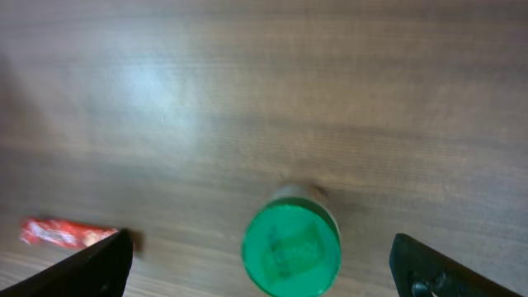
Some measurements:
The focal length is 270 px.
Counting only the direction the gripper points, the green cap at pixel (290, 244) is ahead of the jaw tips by 0.047 metres.
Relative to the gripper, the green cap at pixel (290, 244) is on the right.
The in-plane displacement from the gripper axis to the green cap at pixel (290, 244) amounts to 0.017 metres right and 0.046 metres down.
